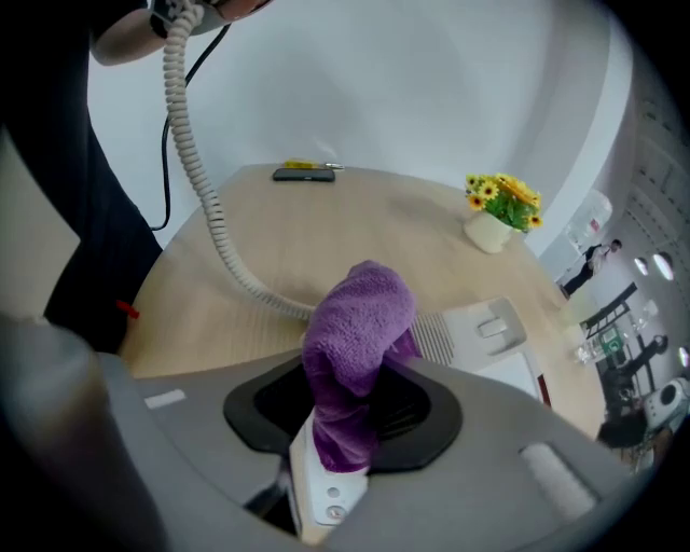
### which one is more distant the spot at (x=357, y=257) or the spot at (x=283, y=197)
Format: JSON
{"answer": "spot at (x=283, y=197)"}

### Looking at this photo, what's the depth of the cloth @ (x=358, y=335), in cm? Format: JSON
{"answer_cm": 8.2}

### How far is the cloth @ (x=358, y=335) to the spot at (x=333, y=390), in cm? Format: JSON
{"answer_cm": 3.7}

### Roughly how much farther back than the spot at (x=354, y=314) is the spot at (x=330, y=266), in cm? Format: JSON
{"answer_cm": 13.2}

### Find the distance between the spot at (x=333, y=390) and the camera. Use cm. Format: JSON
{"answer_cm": 8.0}

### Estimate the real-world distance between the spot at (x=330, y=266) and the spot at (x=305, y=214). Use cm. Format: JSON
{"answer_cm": 14.1}

